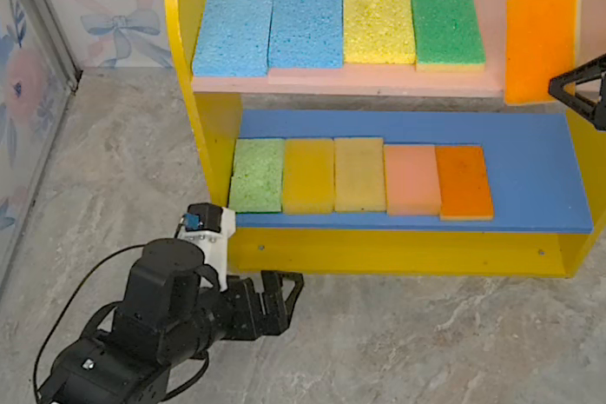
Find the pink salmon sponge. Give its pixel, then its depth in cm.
(413, 179), 87.0 cm
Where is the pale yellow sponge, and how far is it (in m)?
(358, 162), 0.898 m
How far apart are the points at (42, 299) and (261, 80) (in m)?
0.542
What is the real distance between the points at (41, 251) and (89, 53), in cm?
41.8
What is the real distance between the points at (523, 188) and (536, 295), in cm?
17.8
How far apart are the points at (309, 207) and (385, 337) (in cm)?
22.3
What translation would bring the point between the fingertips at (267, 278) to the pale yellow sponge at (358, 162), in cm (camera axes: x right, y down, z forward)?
11.2, -13.5, 12.1
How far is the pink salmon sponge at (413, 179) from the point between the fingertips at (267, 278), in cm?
23.6
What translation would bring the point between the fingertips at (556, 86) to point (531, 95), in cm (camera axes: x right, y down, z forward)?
-2.3, 0.8, 0.5
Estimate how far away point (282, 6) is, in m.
0.707
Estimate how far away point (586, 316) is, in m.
0.928
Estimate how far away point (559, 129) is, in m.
0.962
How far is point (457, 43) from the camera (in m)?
0.667
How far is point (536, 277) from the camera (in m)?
0.972
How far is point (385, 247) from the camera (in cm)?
98.4
